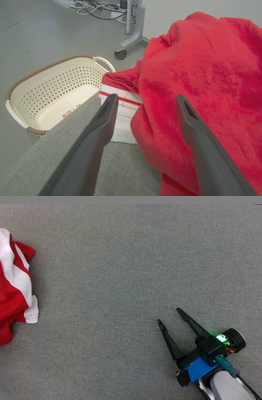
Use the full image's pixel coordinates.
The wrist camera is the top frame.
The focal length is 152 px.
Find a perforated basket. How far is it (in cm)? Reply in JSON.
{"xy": [56, 95], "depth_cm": 56.1}
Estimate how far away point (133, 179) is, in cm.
13.8
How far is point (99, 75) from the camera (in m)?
0.592
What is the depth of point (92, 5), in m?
1.205
